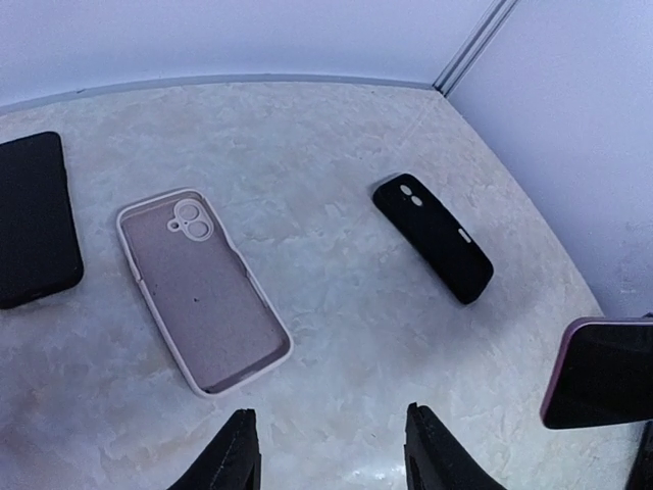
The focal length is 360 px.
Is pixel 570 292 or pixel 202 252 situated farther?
pixel 570 292

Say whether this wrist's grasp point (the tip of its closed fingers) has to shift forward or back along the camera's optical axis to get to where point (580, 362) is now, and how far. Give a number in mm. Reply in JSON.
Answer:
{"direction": "forward", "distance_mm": 58}

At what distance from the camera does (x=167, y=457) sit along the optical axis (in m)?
0.17

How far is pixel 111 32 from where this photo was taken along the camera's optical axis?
275 millimetres

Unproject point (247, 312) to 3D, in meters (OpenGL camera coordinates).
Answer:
(-0.056, -0.047, -0.243)

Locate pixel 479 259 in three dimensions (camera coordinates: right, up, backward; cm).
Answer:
(16.7, -1.6, -37.6)

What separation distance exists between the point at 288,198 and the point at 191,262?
0.366 ft

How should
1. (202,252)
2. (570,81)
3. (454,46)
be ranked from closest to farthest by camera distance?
(202,252) < (570,81) < (454,46)

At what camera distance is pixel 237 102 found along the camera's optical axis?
367 millimetres

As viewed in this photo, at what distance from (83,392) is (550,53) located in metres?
0.77

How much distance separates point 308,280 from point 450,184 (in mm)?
264

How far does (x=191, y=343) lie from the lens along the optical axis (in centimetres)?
21.7

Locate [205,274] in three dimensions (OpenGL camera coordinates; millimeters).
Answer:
(-86, -20, -245)

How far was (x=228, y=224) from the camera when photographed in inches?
11.04

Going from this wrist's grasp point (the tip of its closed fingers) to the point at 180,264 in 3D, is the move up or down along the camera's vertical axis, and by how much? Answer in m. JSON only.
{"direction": "up", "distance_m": 0.037}

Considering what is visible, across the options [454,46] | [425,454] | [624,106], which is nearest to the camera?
[425,454]

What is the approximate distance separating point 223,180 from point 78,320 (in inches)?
6.64

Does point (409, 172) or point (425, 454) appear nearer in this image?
point (425, 454)

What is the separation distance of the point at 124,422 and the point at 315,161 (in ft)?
0.95

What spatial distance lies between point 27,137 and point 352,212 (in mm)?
312

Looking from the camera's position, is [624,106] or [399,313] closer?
[399,313]

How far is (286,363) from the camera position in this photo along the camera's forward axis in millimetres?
238

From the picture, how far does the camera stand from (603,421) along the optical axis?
0.15 m

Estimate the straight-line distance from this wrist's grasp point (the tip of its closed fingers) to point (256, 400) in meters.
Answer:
0.14

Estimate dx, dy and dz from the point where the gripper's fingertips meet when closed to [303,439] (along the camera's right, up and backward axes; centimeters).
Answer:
(-1.7, -7.6, -11.8)

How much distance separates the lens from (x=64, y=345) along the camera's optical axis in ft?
0.59

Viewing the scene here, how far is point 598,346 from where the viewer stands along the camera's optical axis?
14.8 centimetres
